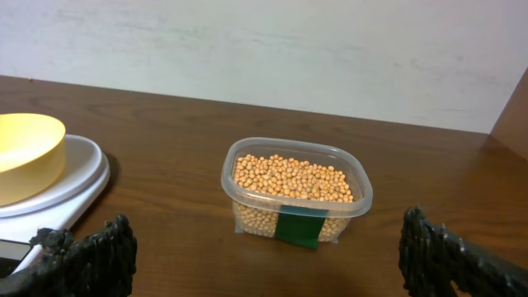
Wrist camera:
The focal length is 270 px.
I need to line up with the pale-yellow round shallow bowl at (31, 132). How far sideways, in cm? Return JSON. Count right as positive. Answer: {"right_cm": -26.2}
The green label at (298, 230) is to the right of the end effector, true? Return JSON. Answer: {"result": true}
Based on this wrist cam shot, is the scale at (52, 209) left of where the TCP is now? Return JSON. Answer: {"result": true}
